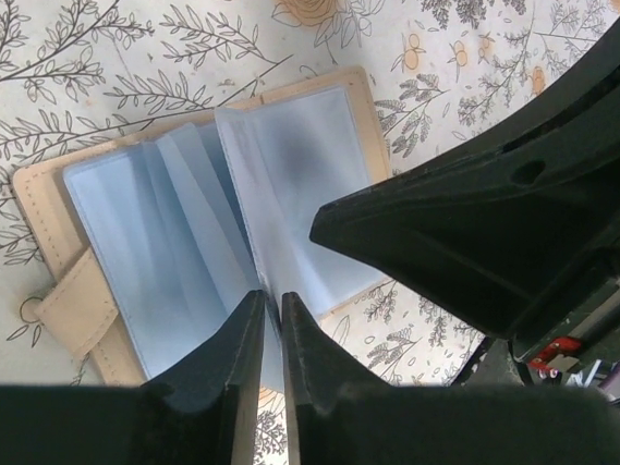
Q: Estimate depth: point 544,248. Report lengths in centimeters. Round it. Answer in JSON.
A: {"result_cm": 15}
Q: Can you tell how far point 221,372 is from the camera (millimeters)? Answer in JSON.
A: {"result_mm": 81}
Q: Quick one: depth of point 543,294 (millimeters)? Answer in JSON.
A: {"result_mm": 152}
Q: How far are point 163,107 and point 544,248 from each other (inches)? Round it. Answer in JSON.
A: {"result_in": 6}
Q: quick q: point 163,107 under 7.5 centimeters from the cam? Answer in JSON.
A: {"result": false}
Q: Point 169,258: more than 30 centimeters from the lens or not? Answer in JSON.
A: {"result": false}
